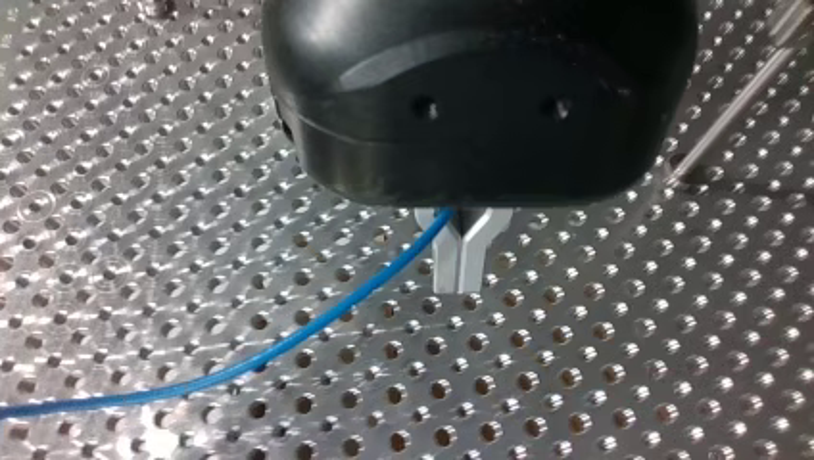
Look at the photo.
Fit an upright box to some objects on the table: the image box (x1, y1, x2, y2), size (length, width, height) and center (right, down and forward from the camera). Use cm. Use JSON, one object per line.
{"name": "thin metal rod", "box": [666, 48, 797, 186], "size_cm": [0.9, 0.7, 9.7], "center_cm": [14.3, -4.7, 26.8]}

